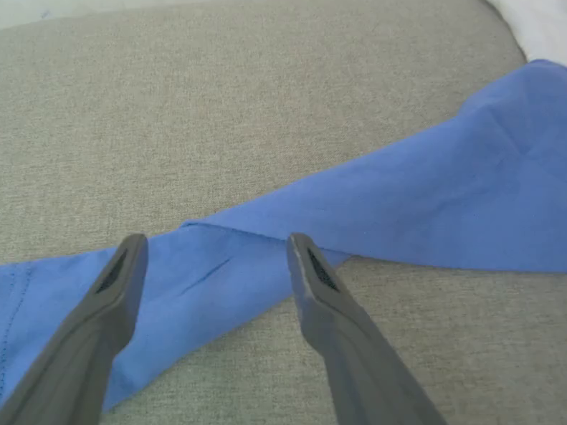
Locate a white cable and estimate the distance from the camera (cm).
can't see any white cable
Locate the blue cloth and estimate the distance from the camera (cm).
x=491, y=188, 17.9 centimeters
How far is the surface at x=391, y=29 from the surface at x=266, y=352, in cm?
24.1 centimeters
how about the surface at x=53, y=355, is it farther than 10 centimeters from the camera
no
